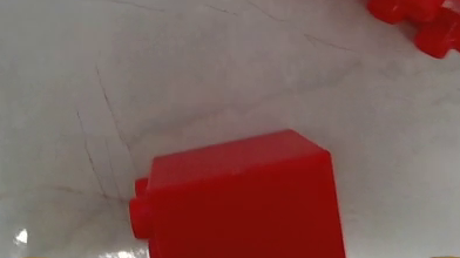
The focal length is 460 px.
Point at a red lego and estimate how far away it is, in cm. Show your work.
Position in the image: (236, 217)
Edge pixels: (149, 249), (337, 207)
Size in the image = √((337 − 149)² + (249 − 207)²) = 193 px
Actual size ≈ 4.0 cm
Depth = focal length × actual size / size in the image = 460 × 4.0 / 193 = 9.5 cm
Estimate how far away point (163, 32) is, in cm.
11.8
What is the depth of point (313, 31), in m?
0.123
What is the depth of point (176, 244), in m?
0.091
